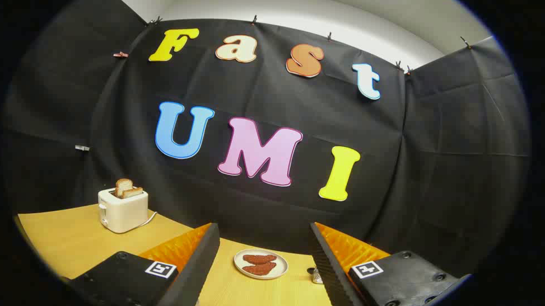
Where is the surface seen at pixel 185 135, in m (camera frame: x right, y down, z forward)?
(-0.418, -0.095, 0.814)

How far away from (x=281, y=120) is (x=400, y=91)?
0.790 meters

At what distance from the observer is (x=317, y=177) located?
2.686 ft

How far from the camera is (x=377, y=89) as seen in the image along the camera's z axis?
85.6 cm

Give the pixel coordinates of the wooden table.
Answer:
(73,238)

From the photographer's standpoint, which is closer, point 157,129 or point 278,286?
point 278,286

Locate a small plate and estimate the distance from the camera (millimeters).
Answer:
[261, 264], 510 millimeters

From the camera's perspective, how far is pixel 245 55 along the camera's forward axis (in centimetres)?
83.3

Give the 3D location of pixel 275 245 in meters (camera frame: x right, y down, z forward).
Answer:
(0.016, 0.525, 0.802)

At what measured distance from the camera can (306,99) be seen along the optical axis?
0.836 metres

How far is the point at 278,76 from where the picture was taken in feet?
2.743

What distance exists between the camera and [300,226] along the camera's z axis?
0.808 meters

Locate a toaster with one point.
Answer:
(122, 210)

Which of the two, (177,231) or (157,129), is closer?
(177,231)

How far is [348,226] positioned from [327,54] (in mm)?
1067

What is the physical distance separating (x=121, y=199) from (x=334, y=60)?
124.1cm

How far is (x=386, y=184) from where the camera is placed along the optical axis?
0.828 metres

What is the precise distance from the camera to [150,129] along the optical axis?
2.661ft

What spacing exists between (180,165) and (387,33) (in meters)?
1.834

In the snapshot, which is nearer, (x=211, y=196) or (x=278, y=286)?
(x=278, y=286)
